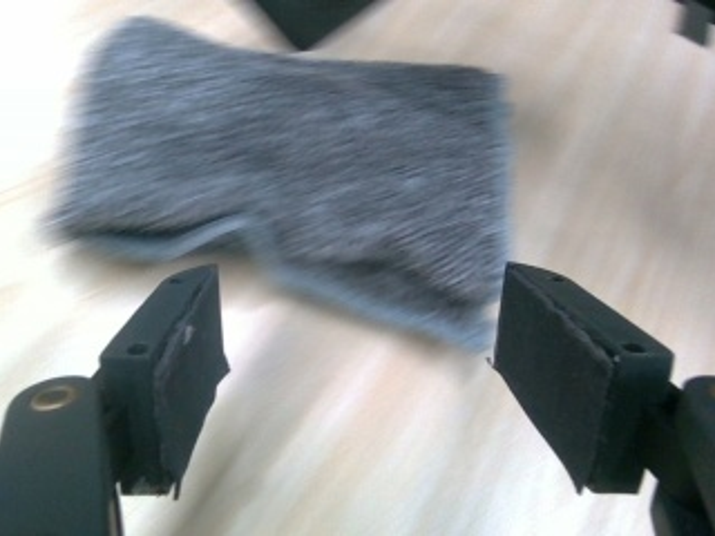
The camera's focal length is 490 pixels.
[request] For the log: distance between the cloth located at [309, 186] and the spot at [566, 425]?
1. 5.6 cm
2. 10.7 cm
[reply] 2
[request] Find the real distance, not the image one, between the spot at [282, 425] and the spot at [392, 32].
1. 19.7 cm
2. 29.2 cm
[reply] 1
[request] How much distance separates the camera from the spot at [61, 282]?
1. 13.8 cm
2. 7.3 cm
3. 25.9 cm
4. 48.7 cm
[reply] 1
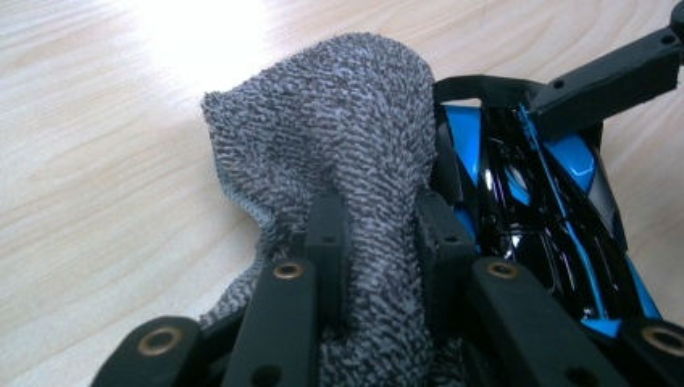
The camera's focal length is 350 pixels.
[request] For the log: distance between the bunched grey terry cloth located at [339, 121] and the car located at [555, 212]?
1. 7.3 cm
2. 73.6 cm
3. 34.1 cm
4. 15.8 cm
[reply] 1
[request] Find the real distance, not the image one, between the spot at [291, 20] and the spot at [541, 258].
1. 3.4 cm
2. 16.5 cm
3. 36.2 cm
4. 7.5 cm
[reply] 2
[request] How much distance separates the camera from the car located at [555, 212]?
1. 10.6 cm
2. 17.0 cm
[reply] 1
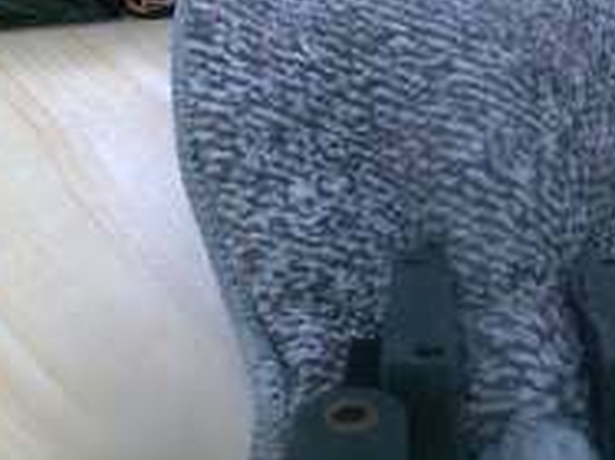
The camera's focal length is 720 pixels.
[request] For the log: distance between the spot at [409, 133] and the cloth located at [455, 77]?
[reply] 1.0 cm.
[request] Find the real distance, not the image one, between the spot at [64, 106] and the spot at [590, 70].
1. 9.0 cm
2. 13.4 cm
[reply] 2
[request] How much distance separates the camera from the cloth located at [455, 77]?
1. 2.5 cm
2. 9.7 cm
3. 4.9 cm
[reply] 2
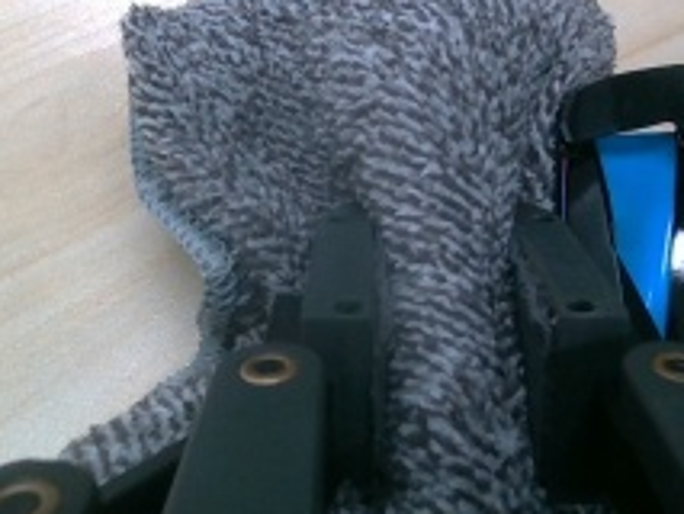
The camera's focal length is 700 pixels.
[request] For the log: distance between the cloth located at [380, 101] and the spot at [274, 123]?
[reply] 1.5 cm.
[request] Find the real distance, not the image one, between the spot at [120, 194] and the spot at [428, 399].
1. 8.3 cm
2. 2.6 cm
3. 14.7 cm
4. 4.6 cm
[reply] 1
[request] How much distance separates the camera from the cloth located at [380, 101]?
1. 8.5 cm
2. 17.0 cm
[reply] 1
